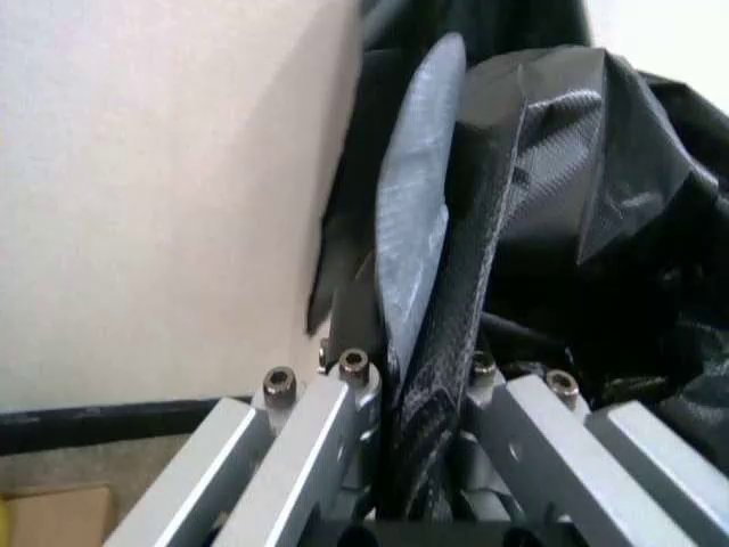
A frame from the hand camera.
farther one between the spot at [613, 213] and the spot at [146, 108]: The spot at [146, 108]
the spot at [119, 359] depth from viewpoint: 428 millimetres
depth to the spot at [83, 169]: 323 millimetres
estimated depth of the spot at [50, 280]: 361 millimetres
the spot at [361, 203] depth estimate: 350 millimetres
